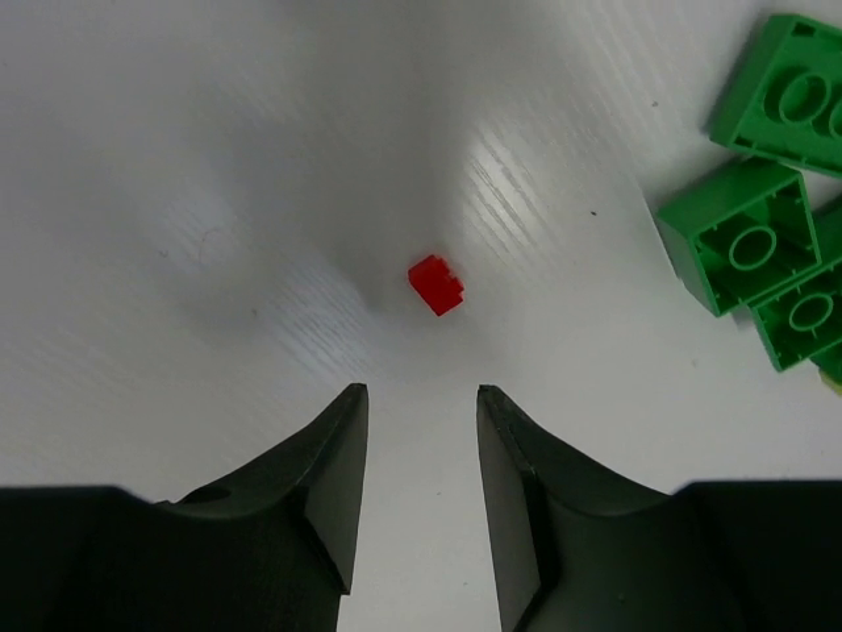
- Would moving the gripper rightward in the image take it from the small green plastic brick at (738,233) toward the red lego at (434,279)?
a) yes
b) no
- b) no
- Would turning the camera left reduce the error in centring the small green plastic brick at (738,233)?
a) no
b) yes
- a) no
- Turning the image 90 degrees counterclockwise, in which half would the dark green lego at (796,319) land, top or bottom?
a) bottom
b) top
- b) top
- Which direction, left or right, would a camera pan that heads toward the dark green lego at (796,319)?
a) right
b) left
- a) right
